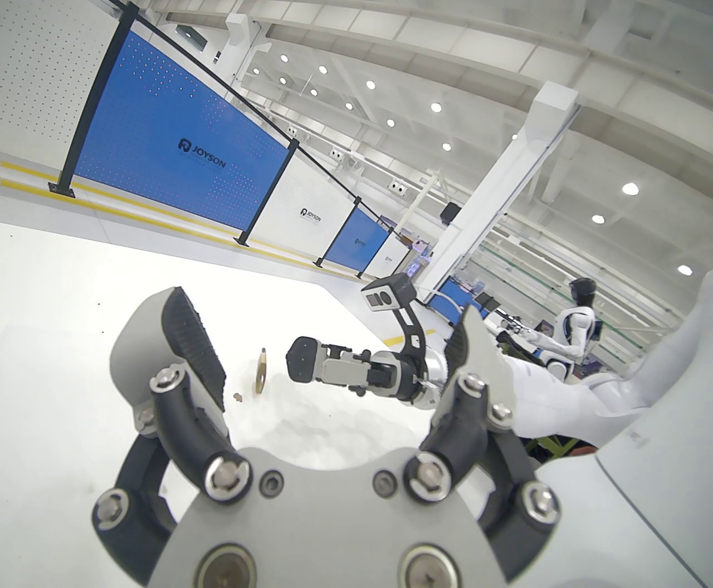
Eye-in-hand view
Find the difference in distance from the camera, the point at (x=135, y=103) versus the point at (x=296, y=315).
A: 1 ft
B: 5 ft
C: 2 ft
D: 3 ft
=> D: 3 ft
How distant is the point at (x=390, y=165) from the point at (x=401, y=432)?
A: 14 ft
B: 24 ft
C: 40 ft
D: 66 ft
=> B: 24 ft
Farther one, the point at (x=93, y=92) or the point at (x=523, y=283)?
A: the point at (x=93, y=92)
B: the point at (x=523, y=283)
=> B: the point at (x=523, y=283)
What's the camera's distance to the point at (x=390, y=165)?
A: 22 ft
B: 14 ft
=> A: 22 ft
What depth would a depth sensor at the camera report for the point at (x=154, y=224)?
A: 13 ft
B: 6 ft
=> B: 6 ft
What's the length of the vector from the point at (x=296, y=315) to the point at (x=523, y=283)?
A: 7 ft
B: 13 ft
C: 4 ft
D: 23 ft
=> D: 23 ft
